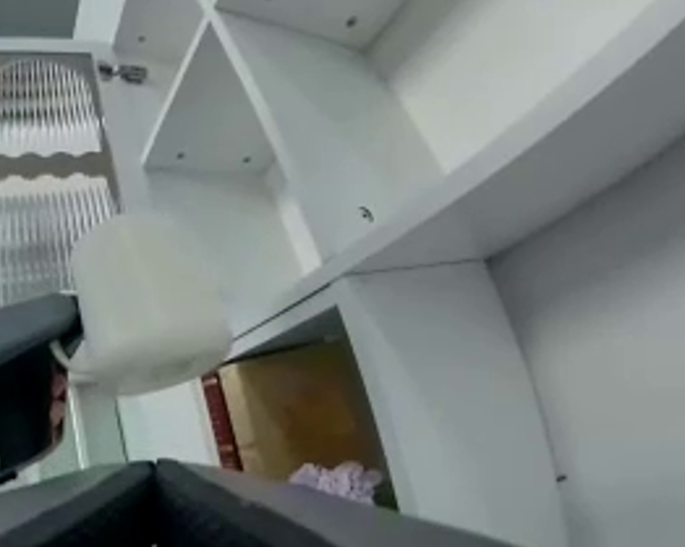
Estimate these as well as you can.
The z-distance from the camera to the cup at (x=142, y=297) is 19.6cm.
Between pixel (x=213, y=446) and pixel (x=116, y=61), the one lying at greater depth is pixel (x=116, y=61).
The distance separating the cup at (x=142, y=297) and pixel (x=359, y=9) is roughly 45.4cm.
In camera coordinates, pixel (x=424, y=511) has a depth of 25.8cm.
